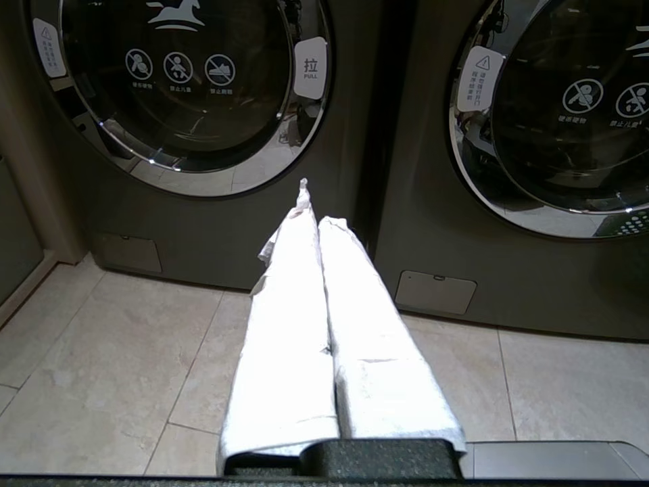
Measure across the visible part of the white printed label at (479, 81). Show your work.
Physical size ≈ 5.4 cm
Edges: (461, 76), (494, 85)
Size in the image = √((494 − 461)² + (85 − 76)²) = 34 px
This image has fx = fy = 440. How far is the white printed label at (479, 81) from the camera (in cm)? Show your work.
Distance from the camera = focal length × physical size ÷ size in the image = 440 × 5.4 ÷ 34 = 69.9 cm
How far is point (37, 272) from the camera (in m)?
1.142
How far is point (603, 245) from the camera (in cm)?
83.8
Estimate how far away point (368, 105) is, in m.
0.792
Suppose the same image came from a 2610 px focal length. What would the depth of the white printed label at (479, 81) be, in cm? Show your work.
Distance from the camera = focal length × physical size ÷ size in the image = 2610 × 5.4 ÷ 34 = 414.5 cm
